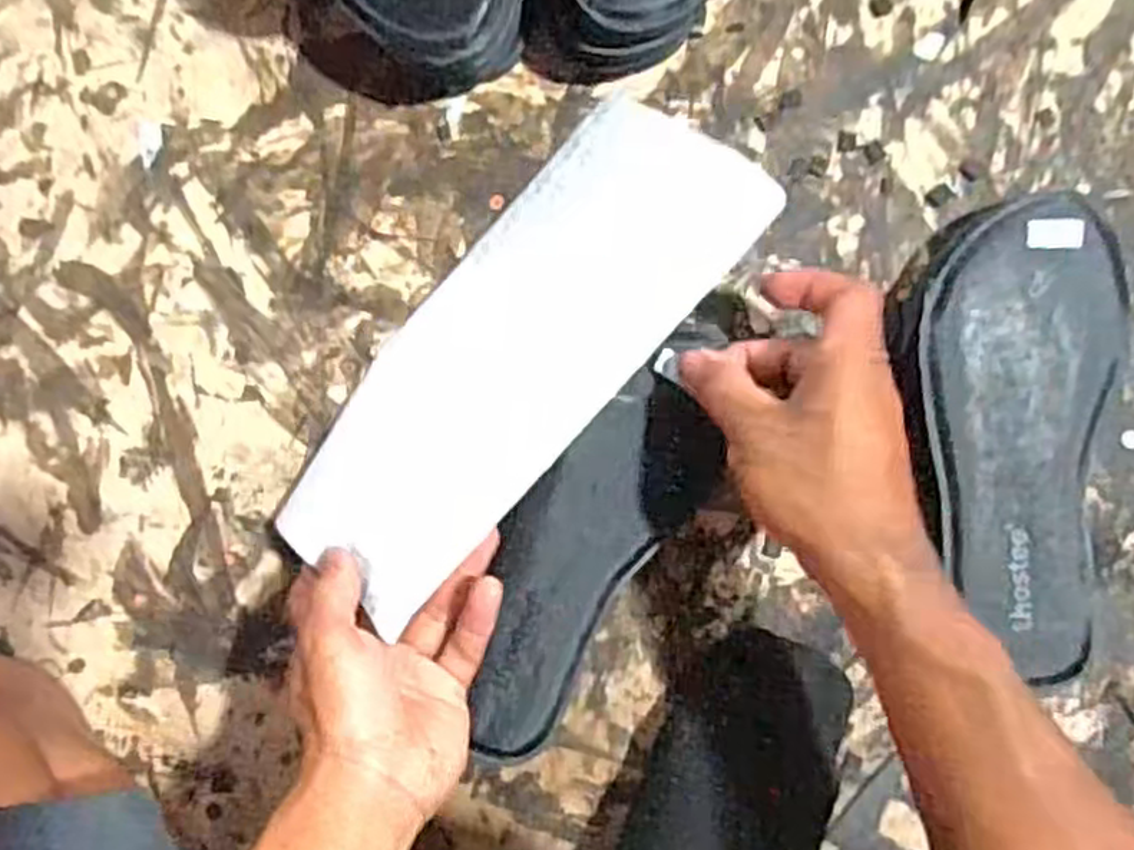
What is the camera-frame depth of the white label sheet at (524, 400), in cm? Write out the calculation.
Edges: (704, 133), (313, 564)
True span parallel to the image plane ≈ 29.6 cm
Span in pixels = sqrt((704 - 313)^2 + (564 - 133)^2) = 582 px
Focal length ≈ 940 px
Depth = focal length * true span / span in pixels = 940 * 29.6 / 582 = 47.8 cm
